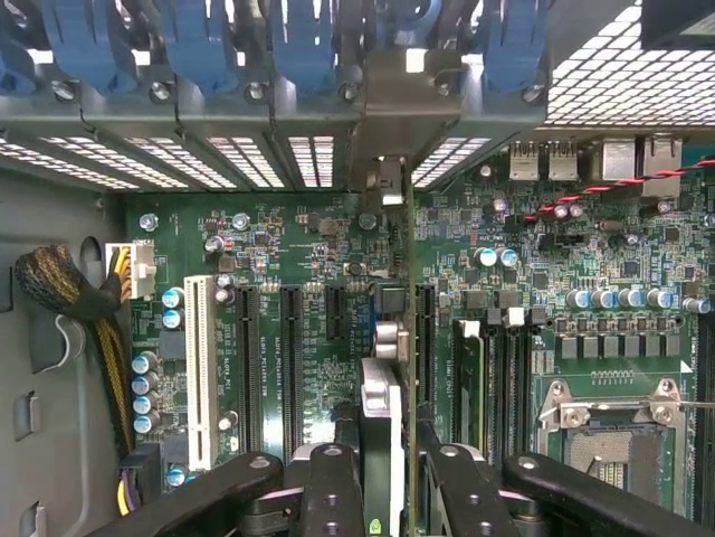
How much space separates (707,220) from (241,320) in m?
0.230

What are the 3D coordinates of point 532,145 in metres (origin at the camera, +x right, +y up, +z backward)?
(0.077, 0.056, -0.192)

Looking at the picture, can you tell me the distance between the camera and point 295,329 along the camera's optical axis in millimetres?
204

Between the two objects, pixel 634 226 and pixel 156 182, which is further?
pixel 634 226

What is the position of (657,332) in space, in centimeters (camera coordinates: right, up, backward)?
(14.8, -2.9, -21.4)

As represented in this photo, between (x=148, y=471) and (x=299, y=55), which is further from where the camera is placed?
(x=148, y=471)

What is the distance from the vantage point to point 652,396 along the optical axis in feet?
0.708

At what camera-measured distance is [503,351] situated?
208mm

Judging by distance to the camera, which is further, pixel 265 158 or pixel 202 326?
pixel 202 326

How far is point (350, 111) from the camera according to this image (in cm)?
9.8

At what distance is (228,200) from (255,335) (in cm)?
6.3

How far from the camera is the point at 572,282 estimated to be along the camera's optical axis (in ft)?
0.694

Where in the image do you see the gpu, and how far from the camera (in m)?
(385,431), 0.122 m

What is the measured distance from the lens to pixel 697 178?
8.40 inches

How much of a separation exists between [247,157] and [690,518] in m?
0.270

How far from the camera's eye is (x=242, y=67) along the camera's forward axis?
92 mm

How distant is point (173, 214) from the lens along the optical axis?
7.89 inches

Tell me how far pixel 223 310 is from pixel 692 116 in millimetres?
205

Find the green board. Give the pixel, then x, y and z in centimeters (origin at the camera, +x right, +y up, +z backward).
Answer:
(291, 241), at (-3.0, 1.5, -20.4)
